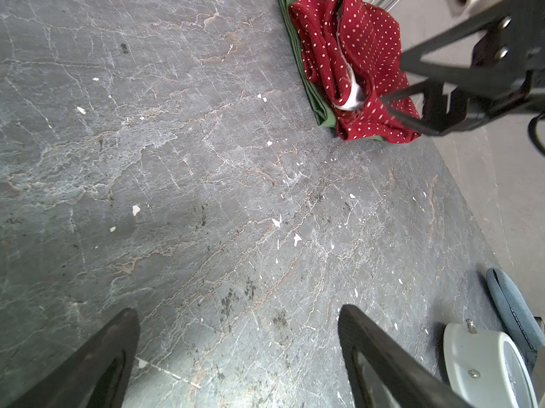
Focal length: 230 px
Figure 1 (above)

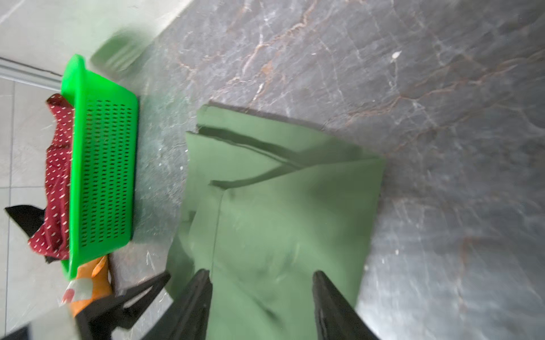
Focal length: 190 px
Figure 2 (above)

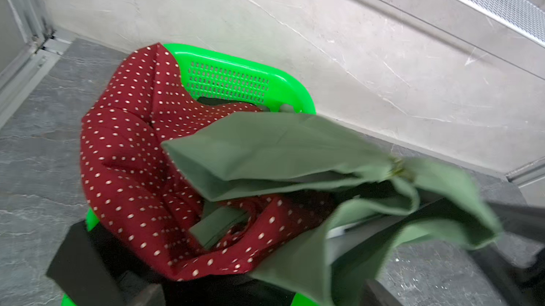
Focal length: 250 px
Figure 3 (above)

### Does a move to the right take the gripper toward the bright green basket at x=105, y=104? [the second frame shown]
no

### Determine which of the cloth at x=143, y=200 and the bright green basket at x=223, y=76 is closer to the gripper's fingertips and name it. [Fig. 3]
the cloth

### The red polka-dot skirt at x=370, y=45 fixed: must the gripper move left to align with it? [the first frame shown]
no

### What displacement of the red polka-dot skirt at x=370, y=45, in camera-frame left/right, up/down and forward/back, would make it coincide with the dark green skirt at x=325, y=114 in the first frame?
left 7.5 cm, down 9.8 cm, back 3.5 cm

